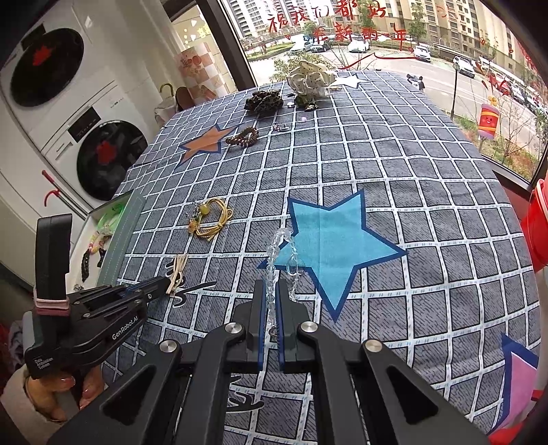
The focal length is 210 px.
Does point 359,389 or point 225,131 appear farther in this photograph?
point 225,131

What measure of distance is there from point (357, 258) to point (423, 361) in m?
0.11

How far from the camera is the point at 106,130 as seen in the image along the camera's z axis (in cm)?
83.0

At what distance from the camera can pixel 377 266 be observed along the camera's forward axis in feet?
0.54

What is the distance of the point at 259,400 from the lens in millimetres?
131

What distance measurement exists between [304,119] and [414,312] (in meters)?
0.33

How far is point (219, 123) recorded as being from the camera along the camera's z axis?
1.426 ft

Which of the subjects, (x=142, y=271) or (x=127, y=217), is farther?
(x=127, y=217)

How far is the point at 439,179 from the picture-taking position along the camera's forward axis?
0.609 ft

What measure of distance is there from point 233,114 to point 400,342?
52.6 cm

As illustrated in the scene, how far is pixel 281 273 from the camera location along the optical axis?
0.623ft

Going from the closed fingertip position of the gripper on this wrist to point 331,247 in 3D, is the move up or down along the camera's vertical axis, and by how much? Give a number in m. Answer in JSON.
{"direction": "up", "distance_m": 0.024}

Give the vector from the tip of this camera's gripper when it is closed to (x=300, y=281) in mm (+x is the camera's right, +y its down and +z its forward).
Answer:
(28, 6, 51)

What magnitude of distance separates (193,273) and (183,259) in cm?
2.8

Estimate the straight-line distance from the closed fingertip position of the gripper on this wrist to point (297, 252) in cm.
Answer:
7.5

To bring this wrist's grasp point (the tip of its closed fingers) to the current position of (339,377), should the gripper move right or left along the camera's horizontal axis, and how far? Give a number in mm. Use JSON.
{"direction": "right", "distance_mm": 20}

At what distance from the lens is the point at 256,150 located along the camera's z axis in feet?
1.02

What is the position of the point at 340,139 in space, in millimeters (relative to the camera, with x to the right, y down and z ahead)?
(106, -138, 274)

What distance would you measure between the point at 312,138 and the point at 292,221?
158 mm

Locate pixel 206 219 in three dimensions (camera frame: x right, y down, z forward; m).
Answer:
(-0.079, -0.019, 0.262)

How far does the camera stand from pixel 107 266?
24.3 cm

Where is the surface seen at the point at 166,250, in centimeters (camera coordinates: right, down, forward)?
(-13.4, 2.1, 25.6)

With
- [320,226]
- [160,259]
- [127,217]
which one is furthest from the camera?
[127,217]

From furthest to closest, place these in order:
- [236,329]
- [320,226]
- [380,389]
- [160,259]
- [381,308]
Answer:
[160,259] → [320,226] → [381,308] → [236,329] → [380,389]

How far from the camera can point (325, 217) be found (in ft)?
0.68

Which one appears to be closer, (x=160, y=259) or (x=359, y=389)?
(x=359, y=389)

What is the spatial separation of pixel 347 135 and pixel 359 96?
0.567ft
